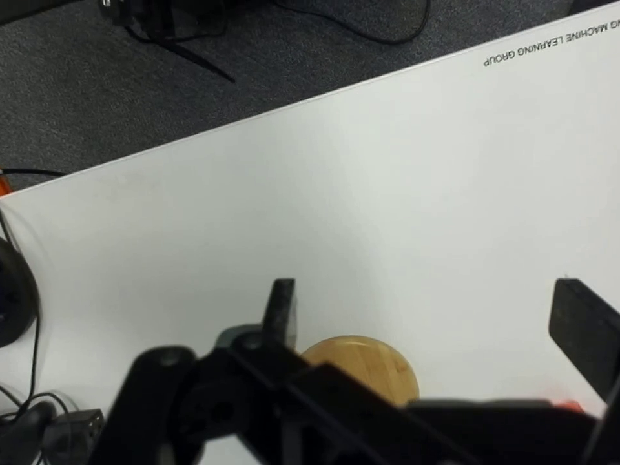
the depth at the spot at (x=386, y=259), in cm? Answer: approx. 52.8 centimetres
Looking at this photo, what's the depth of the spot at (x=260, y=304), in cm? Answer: approx. 55.8 centimetres
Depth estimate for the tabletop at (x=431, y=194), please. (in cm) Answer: approx. 49.9 centimetres
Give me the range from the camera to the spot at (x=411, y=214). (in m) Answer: approx. 0.508 metres
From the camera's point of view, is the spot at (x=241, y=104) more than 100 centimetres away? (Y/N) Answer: Y
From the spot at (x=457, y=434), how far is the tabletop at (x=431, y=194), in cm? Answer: approx. 43.4 centimetres
